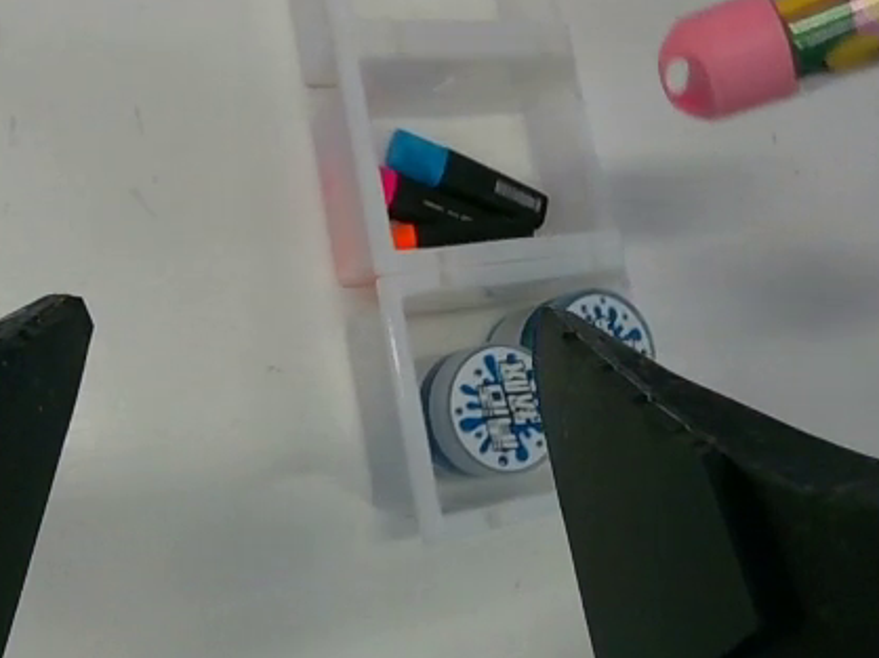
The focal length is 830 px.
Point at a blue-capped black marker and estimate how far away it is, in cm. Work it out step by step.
Location: (419, 158)
Edges: (390, 147), (545, 211)
Apparent span = √((545 - 390)² + (211 - 147)²) = 168 px
Actual span ≈ 10.5 cm
Depth = focal length · actual span / apparent span = 830 · 10.5 / 168 = 51.9 cm
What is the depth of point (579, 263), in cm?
42.3
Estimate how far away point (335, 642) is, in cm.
40.6
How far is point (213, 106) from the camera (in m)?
0.465
